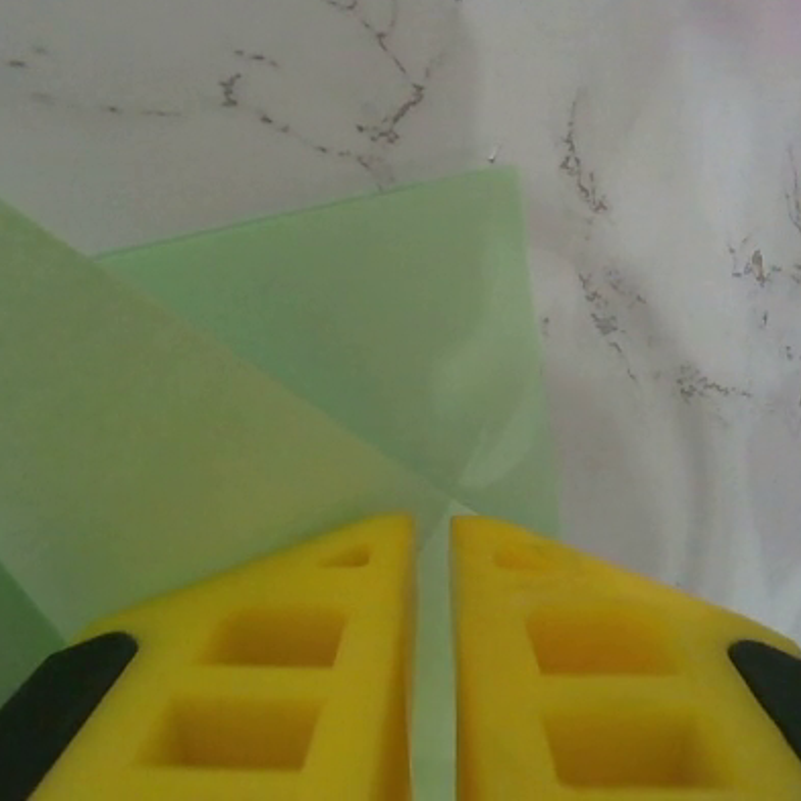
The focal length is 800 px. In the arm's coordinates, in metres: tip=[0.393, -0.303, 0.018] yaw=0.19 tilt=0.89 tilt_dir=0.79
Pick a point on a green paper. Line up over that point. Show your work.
Green paper: at (123, 459)
Going straight down, the gripper lands at: (400, 544)
Offset right in the image ~ -0.034 m
Offset up in the image ~ 0.017 m
Image right, in the arm's axes = (cos(yaw), sin(yaw)) = (cos(0.19), sin(0.19)) = (0.982, 0.189)
Image up, in the arm's axes = (-sin(yaw), cos(yaw)) = (-0.189, 0.982)
Move = offset right * image right + offset up * image up = -0.034 * (0.982, 0.189) + 0.017 * (-0.189, 0.982) = (-0.037, 0.010) m
Target = tip + move = (0.393, -0.303) + (-0.037, 0.010) = (0.356, -0.293) m
Distance to move = sqrt((-0.037)**2 + 0.010**2) = 0.038 m
Lined up already (within 0.02 m)? 0.038 >= 0.02, so no
